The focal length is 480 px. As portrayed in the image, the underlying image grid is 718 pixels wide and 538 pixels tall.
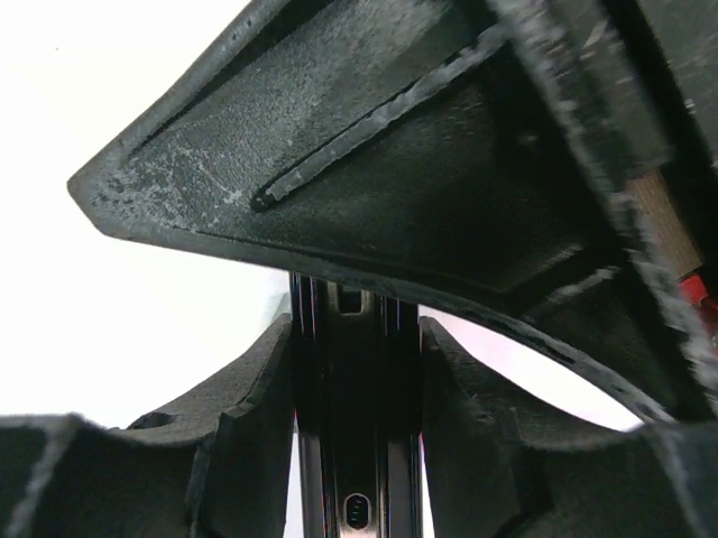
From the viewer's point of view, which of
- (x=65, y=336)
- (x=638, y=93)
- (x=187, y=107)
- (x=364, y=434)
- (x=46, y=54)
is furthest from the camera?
(x=65, y=336)

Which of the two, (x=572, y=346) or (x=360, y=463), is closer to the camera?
(x=572, y=346)

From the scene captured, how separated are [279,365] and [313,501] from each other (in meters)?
0.042

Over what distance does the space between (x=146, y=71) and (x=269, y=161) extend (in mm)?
126

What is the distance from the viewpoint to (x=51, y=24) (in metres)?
0.157

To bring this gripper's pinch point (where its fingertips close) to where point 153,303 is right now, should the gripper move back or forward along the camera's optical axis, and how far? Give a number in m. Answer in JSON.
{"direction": "forward", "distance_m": 0.054}

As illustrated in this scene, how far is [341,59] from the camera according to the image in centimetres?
7.4

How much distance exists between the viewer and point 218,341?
22.5cm

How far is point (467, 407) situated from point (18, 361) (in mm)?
178

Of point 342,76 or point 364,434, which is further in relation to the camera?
point 364,434

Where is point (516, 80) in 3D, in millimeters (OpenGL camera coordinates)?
(23, 27, -68)

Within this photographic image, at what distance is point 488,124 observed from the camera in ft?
0.240

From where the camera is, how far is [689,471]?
31mm

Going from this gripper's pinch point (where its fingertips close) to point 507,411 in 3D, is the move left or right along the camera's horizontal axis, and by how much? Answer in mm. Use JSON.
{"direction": "right", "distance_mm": 24}

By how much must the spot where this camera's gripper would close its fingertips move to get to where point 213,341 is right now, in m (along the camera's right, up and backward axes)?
(-0.067, -0.016, -0.074)

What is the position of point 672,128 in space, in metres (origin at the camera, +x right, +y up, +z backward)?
(0.043, 0.019, -0.065)

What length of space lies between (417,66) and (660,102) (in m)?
0.034

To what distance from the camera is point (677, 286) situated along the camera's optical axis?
0.065 metres

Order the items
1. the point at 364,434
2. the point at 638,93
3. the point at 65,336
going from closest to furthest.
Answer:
the point at 638,93 → the point at 364,434 → the point at 65,336

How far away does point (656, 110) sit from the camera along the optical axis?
0.206 feet

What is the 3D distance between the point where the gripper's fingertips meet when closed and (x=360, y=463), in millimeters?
44

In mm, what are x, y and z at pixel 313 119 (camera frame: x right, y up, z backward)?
(-7, 24, -78)

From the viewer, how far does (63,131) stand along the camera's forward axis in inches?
6.61

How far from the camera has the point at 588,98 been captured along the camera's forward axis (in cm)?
5.9

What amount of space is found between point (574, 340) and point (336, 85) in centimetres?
5.6

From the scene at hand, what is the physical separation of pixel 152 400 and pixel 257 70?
0.599ft

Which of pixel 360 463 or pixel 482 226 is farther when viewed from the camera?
pixel 360 463
